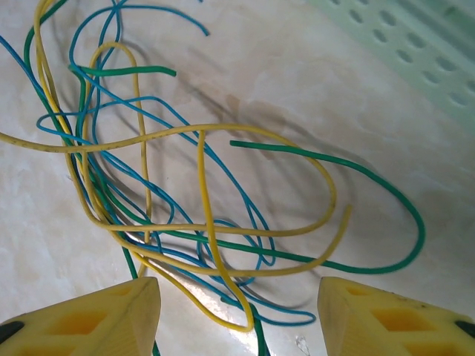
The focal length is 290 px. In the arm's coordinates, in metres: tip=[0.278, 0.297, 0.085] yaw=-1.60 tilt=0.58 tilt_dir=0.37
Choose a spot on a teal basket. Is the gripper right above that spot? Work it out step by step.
Teal basket: pixel (423, 38)
Where the gripper would land: (268, 256)
Offset right in the picture ≈ 0.066 m
Offset up in the picture ≈ 0.092 m
Picture right, in the arm's axes = (cos(yaw), sin(yaw)) = (cos(-1.60), sin(-1.60)) = (-0.029, -1.000)
Picture up, in the arm's axes = (-sin(yaw), cos(yaw)) = (1.000, -0.029)
Move = offset right × picture right + offset up × picture up = 0.066 × (-0.029, -1.000) + 0.092 × (1.000, -0.029) = (0.090, -0.069) m
Goal = tip + move = (0.278, 0.297) + (0.090, -0.069) = (0.368, 0.228) m
Length of the move = √(0.090² + (-0.069)²) = 0.113 m
Lined up (within 0.02 m)? 0.113 ≥ 0.02, so no
